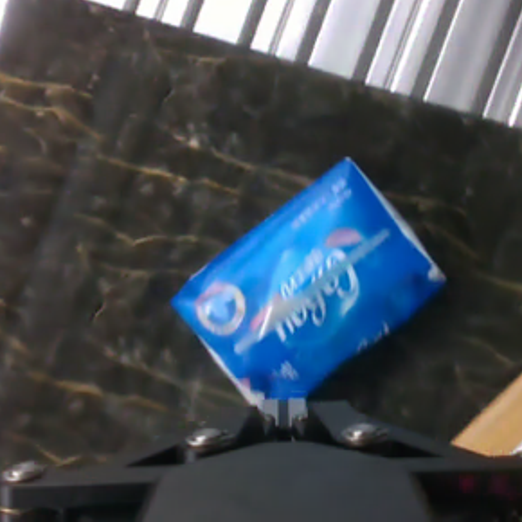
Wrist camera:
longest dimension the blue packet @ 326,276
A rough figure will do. Approximately 14 centimeters.
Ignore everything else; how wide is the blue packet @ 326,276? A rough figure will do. 9 centimeters, roughly.
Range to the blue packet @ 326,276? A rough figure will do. It's roughly 47 centimeters from the lens.
